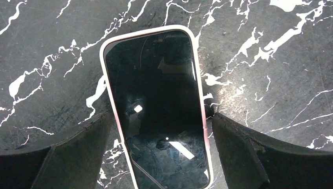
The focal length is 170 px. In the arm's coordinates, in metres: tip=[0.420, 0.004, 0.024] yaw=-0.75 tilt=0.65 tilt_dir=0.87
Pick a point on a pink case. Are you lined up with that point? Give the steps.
Pink case: at (157, 102)
Spot straight below the gripper: (160, 116)
Gap right in the picture ≈ -0.002 m
Gap up in the picture ≈ 0.014 m
Picture right, in the arm's axes = (cos(yaw), sin(yaw)) = (cos(-0.75), sin(-0.75)) = (0.732, -0.682)
Picture up, in the arm's axes = (-sin(yaw), cos(yaw)) = (0.682, 0.732)
Move = gap right × picture right + gap up × picture up = -0.002 × (0.732, -0.682) + 0.014 × (0.682, 0.732) = (0.008, 0.012) m
Target = tip + move = (0.420, 0.004) + (0.008, 0.012) = (0.428, 0.016) m
Distance to move = √(0.008² + 0.012²) = 0.014 m
Lined up (within 0.02 m)? 0.014 < 0.02, so yes
